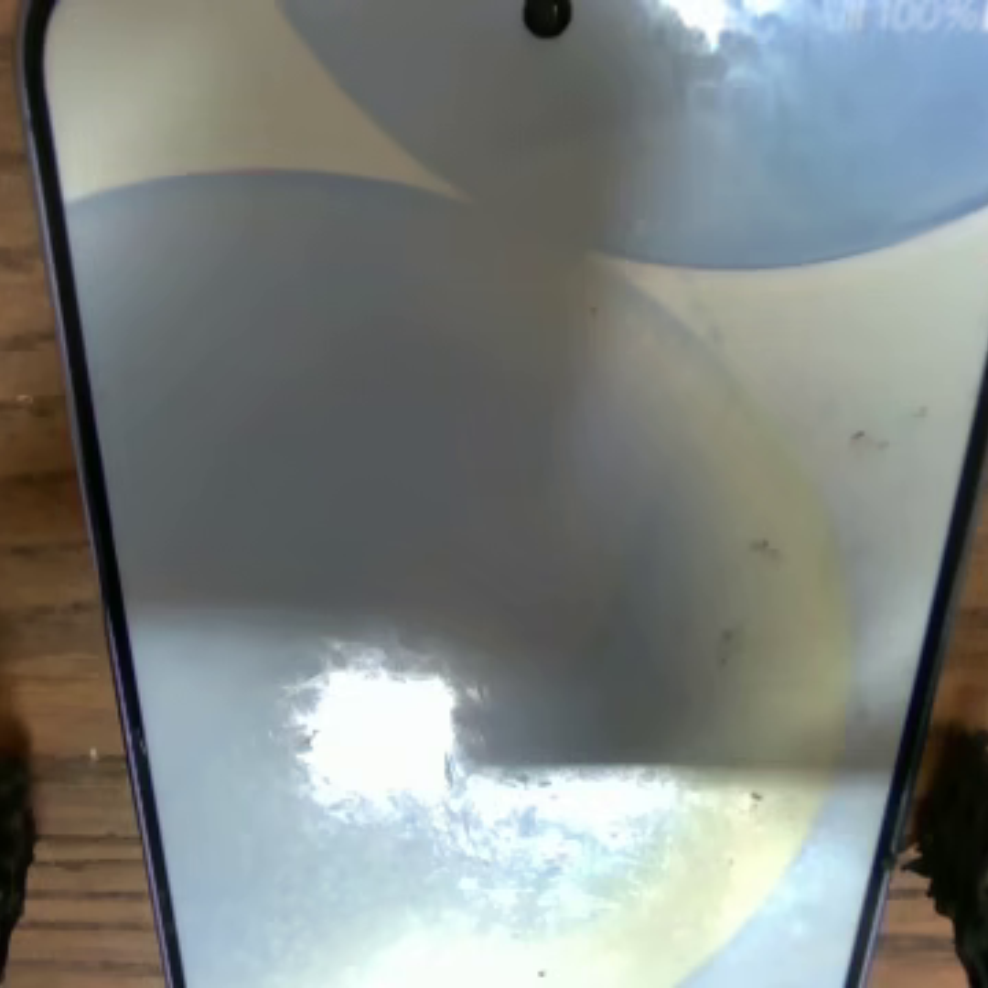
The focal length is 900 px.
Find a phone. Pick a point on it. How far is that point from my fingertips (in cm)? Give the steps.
Where the fingertips would meet: at (443, 811), depth ≈ 9.5 cm
Phone: at (544, 275), depth ≈ 6.9 cm
Forward = object depth - fingertip depth = 6.9 - 9.5 = -2.6 cm
Right of the fingertips ≈ 0.8 cm
Down from the fingertips ≈ -5.1 cm
Straight-line distance = √(forward² + right² + down²) = √((-2.6)² + 0.8² + (-5.1)²) = 5.8 cm
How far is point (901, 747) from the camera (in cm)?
8.6
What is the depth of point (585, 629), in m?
0.081
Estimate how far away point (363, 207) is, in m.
0.068
